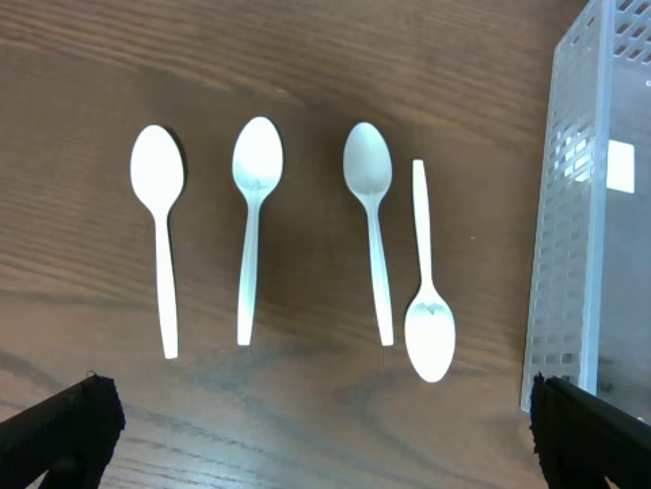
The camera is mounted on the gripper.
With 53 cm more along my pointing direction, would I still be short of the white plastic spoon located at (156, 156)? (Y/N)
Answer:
N
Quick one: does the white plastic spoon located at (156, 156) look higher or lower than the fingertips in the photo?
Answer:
higher
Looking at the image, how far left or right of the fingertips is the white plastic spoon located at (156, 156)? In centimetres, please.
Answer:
12.1 left
